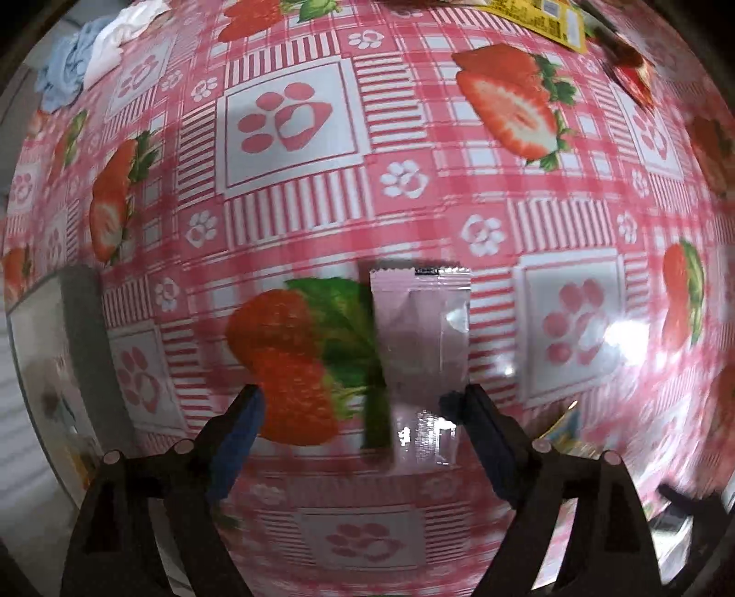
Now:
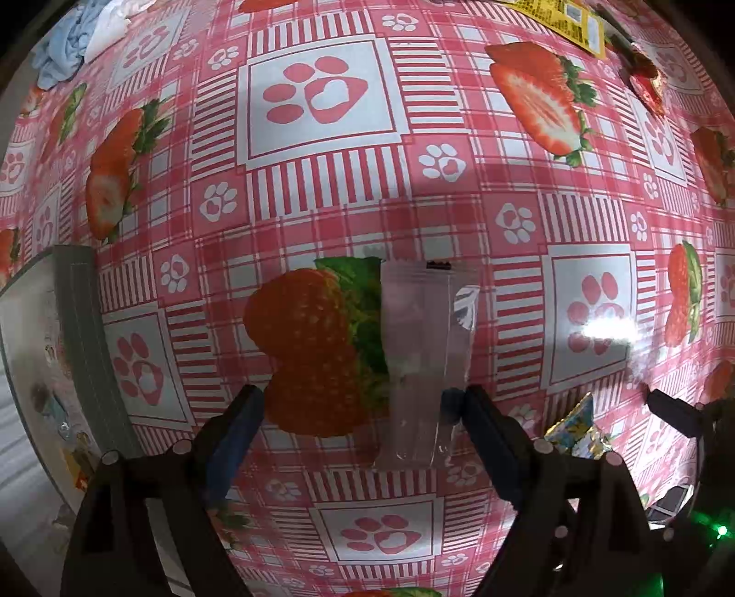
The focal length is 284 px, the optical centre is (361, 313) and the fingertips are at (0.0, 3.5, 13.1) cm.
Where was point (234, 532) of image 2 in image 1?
[227, 533]
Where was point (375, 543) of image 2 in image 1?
[358, 550]
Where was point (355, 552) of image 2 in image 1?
[340, 558]
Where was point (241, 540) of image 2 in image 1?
[234, 542]
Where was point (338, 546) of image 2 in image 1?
[324, 551]
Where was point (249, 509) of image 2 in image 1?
[239, 512]
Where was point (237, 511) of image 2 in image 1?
[229, 513]
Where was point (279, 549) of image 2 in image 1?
[269, 552]
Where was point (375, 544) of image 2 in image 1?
[359, 551]
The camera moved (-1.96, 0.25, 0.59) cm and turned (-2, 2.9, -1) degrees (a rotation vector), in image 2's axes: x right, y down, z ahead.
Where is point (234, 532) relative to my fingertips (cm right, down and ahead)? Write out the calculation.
Match in image 1: (227, 533)
Lens distortion: too large to triangulate
Estimated depth ≈ 14.2 cm
Right of the camera ≈ -9.2 cm
Down from the camera ≈ 15.7 cm
From the fingertips = (right, down, depth) − fingertips = (-9.2, 15.7, 14.2) − (0.0, 3.5, 13.1) = (-9.2, 12.2, 1.1) cm
Between the fingers? no
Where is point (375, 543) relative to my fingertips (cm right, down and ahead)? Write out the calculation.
Match in image 1: (358, 550)
Lens distortion: too large to triangulate
Estimated depth ≈ 13.7 cm
Right of the camera ≈ 0.8 cm
Down from the camera ≈ 14.8 cm
From the fingertips = (right, down, depth) − fingertips = (0.8, 14.8, 13.7) − (0.0, 3.5, 13.1) = (0.8, 11.3, 0.6) cm
Between the fingers? no
